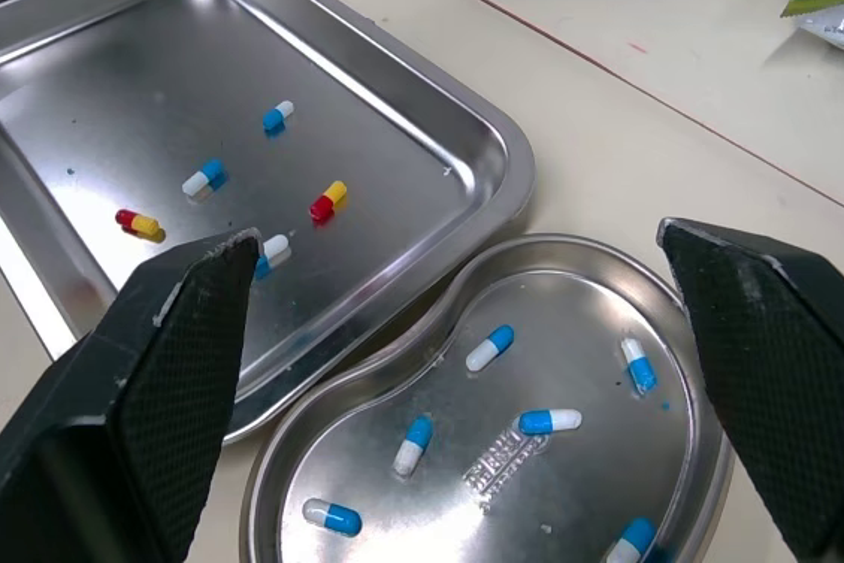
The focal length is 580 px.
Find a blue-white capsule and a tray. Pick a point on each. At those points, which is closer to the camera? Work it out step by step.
Blue-white capsule: pixel (414, 444), depth ≈ 19.9 cm
Tray: pixel (82, 93), depth ≈ 32.0 cm
Depths: 19.9 < 32.0
Closer to the camera: blue-white capsule
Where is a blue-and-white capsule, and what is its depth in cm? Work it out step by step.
Pixel: (341, 518)
Edges: (303, 506), (361, 526)
Apparent span = √((361 − 303)² + (526 − 506)²) = 61 px
Real span ≈ 1.9 cm
Depth = focal length × real span / apparent span = 580 × 1.9 / 61 = 18.1 cm
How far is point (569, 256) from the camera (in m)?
0.237
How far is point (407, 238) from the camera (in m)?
0.260
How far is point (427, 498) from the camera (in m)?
0.192
